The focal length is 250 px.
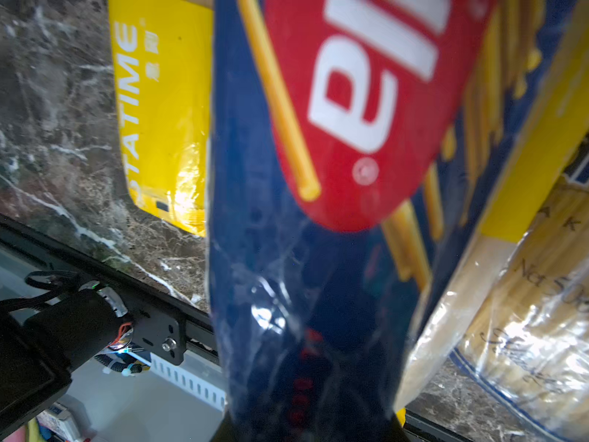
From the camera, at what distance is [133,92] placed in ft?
0.51

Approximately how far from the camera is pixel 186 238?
22.5 centimetres

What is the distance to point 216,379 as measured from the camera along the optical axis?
10.75 inches

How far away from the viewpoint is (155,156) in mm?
165

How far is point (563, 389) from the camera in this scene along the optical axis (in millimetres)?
99

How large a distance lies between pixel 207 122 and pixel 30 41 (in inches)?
7.68

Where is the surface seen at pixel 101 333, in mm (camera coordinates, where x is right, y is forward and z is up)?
(-195, 257, -107)

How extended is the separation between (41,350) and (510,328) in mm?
334

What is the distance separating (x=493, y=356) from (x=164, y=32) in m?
0.23

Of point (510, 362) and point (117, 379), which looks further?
point (117, 379)

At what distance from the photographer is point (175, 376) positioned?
0.30 metres

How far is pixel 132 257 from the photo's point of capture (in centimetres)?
26.4

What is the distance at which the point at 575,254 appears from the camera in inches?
3.44

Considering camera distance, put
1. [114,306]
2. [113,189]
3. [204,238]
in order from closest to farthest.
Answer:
[204,238], [113,189], [114,306]

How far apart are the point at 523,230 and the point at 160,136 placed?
195 mm

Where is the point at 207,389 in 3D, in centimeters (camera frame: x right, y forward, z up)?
(-10.0, 28.7, -18.3)

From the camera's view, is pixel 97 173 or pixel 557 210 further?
pixel 97 173

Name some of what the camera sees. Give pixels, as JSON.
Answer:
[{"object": "dark blue packet", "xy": [281, 268]}]
